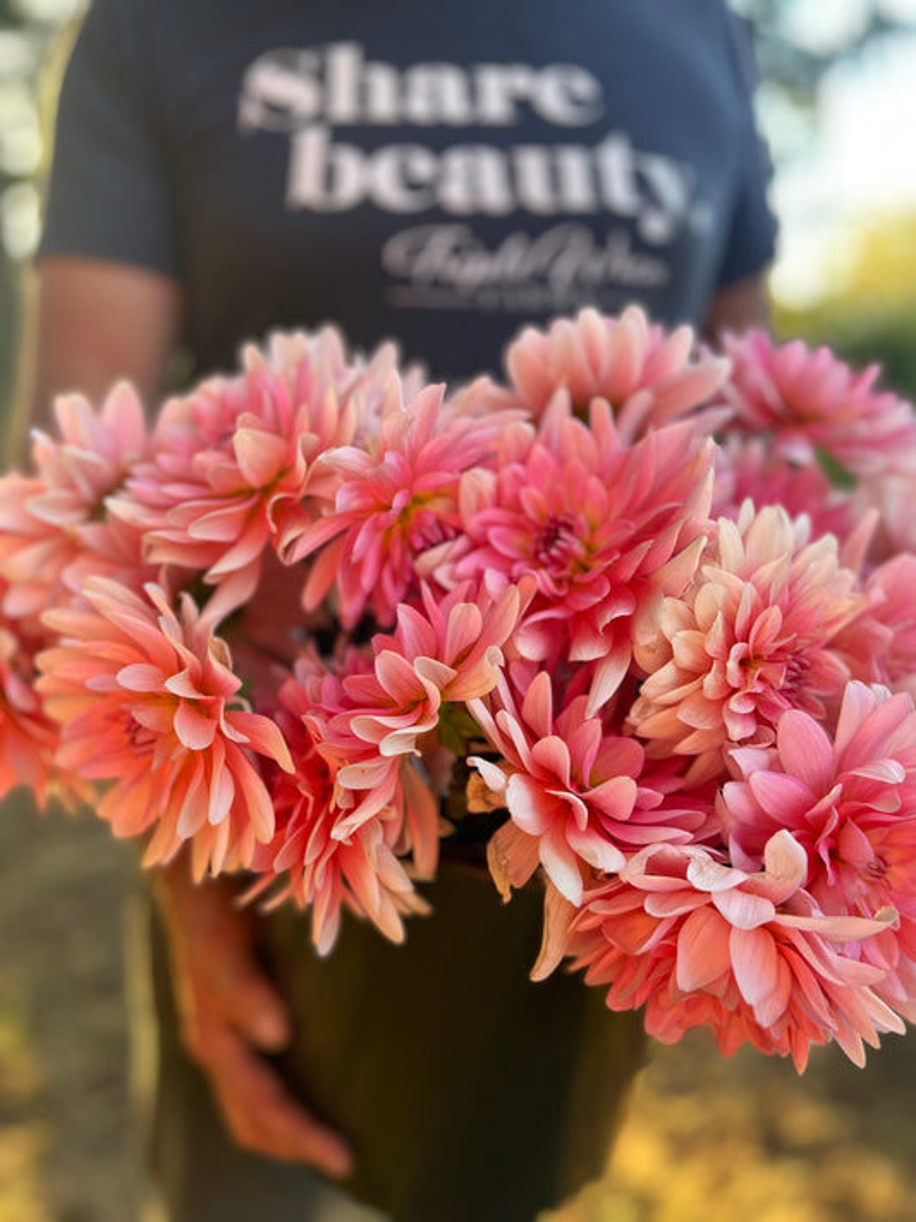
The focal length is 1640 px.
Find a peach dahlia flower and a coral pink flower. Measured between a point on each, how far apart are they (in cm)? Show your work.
Peach dahlia flower: at (160, 726), depth ≈ 59.3 cm
Coral pink flower: at (727, 951), depth ≈ 54.8 cm
Offset across the image ≈ 21.1 cm
Depth offset = 59.3 - 54.8 = 4.5 cm
Total distance = √(offset across the image² + depth offset²) = √(21.1² + 4.5²) = 21.6 cm
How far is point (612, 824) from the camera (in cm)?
56.3
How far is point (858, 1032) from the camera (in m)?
0.552
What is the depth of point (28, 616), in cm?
65.8
